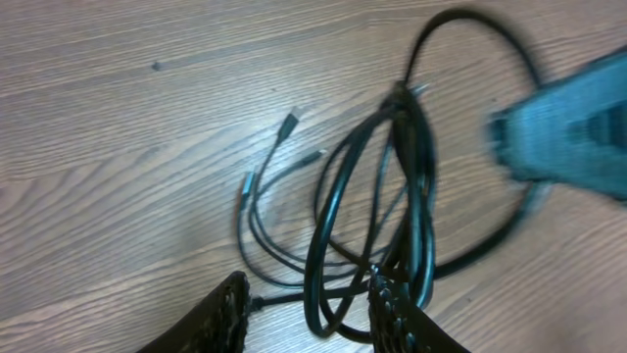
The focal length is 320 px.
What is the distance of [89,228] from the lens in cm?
32.0

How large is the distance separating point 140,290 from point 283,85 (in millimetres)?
274

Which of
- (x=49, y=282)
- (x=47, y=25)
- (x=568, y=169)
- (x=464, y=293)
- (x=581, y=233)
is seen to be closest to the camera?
(x=568, y=169)

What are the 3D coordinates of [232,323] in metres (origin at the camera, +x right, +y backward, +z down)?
(-0.020, -0.078, 0.036)

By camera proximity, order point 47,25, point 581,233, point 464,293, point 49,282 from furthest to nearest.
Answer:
point 581,233
point 464,293
point 47,25
point 49,282

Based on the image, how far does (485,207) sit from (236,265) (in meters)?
0.330

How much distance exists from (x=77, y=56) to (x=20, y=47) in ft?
0.172

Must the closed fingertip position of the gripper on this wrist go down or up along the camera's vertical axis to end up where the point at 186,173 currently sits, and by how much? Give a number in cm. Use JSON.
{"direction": "up", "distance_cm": 3.8}

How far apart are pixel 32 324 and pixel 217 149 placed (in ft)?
0.788

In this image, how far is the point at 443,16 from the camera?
452 millimetres

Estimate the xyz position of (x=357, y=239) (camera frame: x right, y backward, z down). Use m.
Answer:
(0.051, -0.381, 0.075)

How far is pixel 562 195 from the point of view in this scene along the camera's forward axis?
17.98 inches

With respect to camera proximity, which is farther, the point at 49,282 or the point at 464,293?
the point at 464,293

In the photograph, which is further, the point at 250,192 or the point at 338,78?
the point at 338,78

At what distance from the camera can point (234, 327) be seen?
8.0 cm

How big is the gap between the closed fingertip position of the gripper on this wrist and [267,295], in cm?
27.7

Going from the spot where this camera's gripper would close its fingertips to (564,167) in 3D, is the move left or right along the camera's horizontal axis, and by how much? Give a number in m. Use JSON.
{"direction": "right", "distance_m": 0.063}

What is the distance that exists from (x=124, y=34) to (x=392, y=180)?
0.354 meters

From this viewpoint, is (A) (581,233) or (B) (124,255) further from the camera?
(A) (581,233)

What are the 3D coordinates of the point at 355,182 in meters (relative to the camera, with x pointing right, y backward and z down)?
(0.049, -0.389, 0.007)

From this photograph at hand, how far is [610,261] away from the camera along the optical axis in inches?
18.15

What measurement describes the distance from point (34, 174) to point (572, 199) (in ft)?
2.209

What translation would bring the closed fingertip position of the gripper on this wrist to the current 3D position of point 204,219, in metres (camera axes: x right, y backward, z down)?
(-0.119, -0.250, 0.012)

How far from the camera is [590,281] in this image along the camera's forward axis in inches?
17.65

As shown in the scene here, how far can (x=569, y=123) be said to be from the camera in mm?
76

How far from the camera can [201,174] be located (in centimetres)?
35.1

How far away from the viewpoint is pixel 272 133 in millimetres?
375
